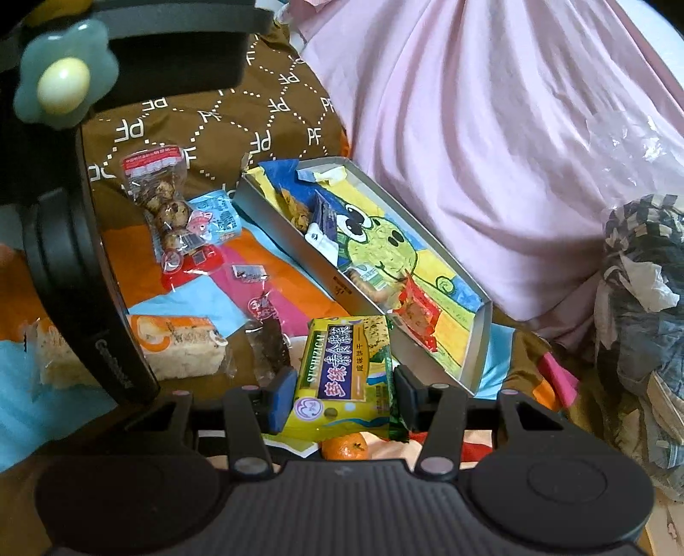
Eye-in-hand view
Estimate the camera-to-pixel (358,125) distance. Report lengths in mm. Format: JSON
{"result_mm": 511}
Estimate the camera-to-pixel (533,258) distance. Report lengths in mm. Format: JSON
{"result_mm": 555}
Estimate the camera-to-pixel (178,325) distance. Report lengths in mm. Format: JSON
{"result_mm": 177}
